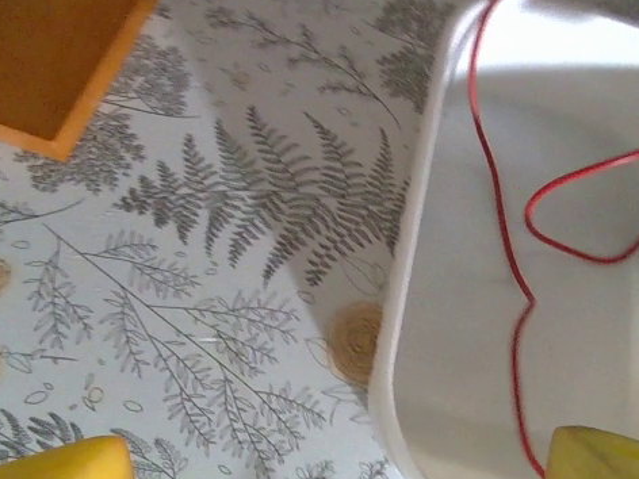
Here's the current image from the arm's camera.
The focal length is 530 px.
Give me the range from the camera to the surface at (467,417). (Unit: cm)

23.6

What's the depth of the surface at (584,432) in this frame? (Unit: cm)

8.3

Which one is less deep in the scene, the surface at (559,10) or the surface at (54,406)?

surface at (54,406)

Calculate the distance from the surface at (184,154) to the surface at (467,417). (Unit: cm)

18.8

